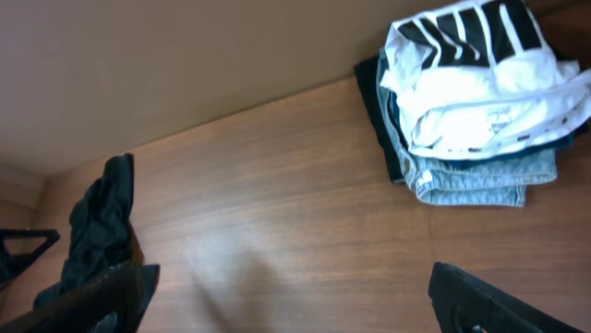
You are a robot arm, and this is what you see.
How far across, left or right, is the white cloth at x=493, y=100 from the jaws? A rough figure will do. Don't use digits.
right by two hundred thirty-five millimetres

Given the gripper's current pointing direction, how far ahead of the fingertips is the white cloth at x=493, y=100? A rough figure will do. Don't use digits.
two hundred eighty millimetres

